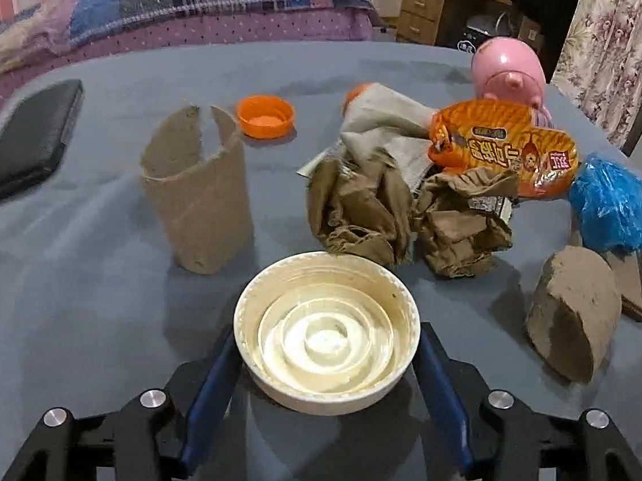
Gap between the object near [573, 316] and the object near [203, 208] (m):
0.13
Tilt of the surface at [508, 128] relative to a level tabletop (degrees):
65
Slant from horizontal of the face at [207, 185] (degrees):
88
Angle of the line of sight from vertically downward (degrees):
42
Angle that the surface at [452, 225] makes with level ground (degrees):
24
